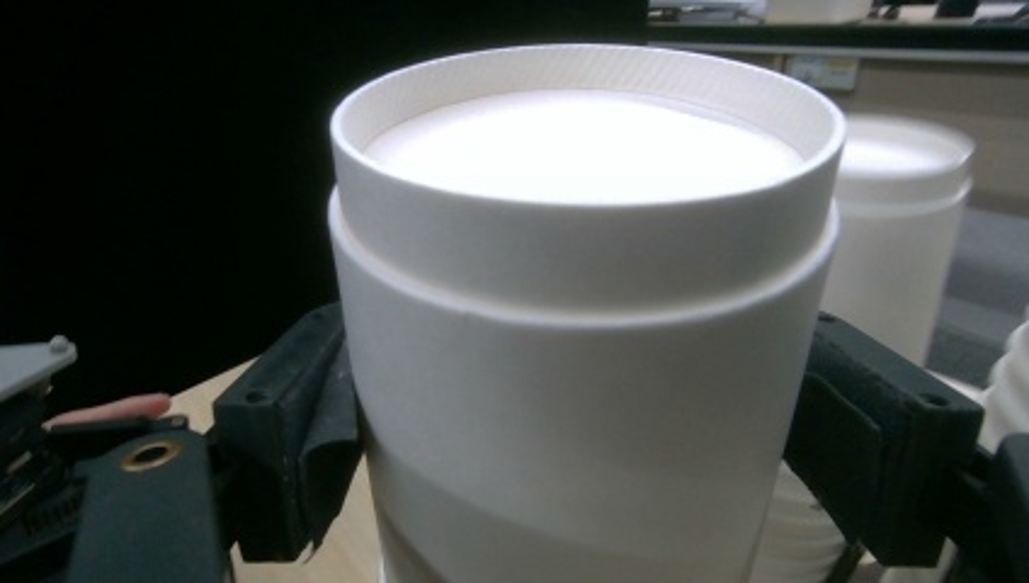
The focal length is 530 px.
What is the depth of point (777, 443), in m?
0.07
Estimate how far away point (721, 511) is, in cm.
6.6
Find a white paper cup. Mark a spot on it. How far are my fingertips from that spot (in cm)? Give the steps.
Where the fingertips would meet: pixel (555, 322), depth ≈ 11.2 cm
White paper cup: pixel (581, 326), depth ≈ 4.8 cm
Ahead = object depth − fingertip depth = 4.8 − 11.2 = -6.4 cm
Right of the fingertips ≈ -0.3 cm
Down from the fingertips ≈ -0.3 cm
Total distance = √(ahead² + right² + down²) = √((-6.4)² + (-0.3)² + (-0.3)²) = 6.4 cm
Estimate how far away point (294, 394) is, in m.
0.07
